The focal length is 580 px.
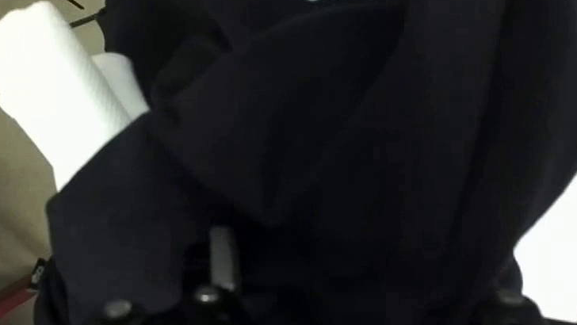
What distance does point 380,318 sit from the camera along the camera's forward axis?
0.149 m

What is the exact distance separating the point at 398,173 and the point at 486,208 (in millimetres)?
22

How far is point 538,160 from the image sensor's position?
0.142 meters

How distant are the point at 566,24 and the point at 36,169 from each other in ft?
5.143

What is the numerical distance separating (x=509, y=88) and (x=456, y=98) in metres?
0.013

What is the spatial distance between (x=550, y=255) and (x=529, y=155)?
15.76 inches

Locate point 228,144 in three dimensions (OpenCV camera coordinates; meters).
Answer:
(-0.016, -0.005, 0.158)

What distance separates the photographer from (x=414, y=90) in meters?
0.144

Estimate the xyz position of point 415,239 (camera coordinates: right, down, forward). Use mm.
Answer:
(31, 19, 147)

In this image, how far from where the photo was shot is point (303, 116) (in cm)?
15.8

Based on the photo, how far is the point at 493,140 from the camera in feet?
0.477

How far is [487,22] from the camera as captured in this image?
5.57 inches

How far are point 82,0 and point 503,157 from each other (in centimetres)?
133.2

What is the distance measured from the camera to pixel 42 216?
5.117 feet

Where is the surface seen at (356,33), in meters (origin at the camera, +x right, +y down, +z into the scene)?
(0.017, -0.033, 0.157)

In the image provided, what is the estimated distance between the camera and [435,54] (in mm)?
142

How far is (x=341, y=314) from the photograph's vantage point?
0.495 ft
